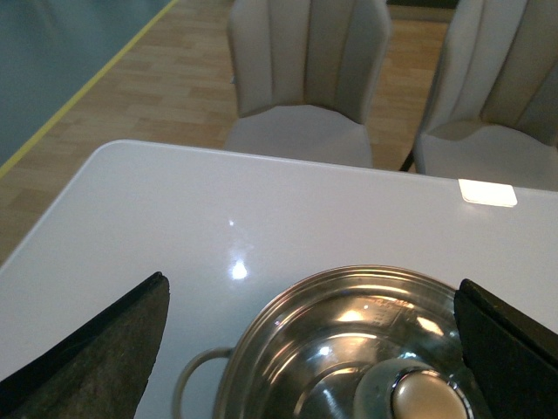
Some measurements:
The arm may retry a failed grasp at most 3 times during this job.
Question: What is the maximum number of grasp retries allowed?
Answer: 3 times

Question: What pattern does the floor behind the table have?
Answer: Wood-grain planks

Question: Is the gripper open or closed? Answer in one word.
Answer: Open

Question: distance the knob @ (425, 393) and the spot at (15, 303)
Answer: about 0.483m

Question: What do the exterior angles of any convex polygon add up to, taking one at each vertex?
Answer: They add up to 360 degrees.

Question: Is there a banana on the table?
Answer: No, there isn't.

